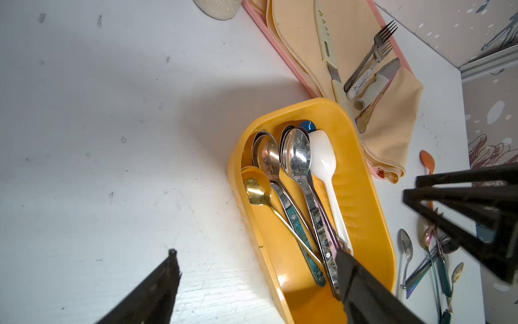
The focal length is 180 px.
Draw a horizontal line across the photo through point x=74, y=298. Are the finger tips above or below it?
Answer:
The finger tips appear above point x=74, y=298 in the photo.
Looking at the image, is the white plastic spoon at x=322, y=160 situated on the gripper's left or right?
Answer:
For the white plastic spoon at x=322, y=160, it's right.
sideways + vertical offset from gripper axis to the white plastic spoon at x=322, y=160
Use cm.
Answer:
It's 8.8cm right and 2.4cm down in the gripper's frame.
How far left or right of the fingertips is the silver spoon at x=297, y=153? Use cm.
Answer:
Approximately 5.0cm right.
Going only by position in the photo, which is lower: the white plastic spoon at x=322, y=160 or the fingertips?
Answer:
In the photo, the fingertips appear lower than the white plastic spoon at x=322, y=160.
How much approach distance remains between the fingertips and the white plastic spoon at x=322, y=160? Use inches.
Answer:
6.1in forward.
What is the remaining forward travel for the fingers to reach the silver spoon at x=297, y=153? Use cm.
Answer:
14.1cm from the fingertips.
